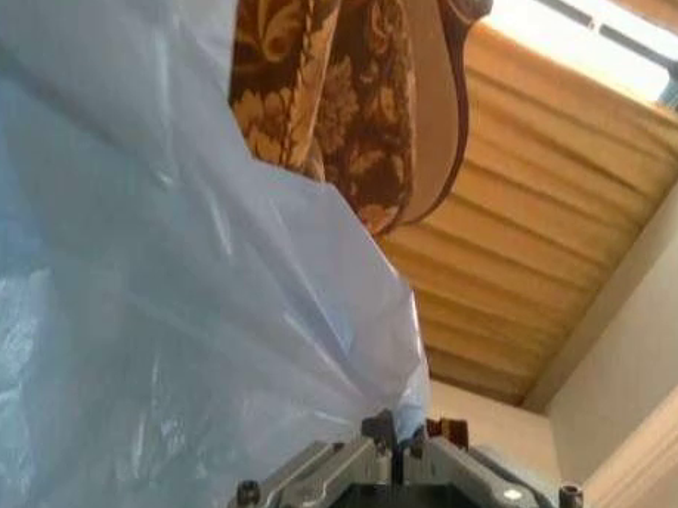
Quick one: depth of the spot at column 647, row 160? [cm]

242.5 centimeters.

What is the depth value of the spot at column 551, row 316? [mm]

3009 millimeters.

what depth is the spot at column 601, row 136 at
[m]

2.398 meters.

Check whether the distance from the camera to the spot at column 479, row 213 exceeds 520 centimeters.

No.

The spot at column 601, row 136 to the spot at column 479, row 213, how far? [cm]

69.2 centimeters.

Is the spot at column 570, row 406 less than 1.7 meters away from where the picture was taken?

No.

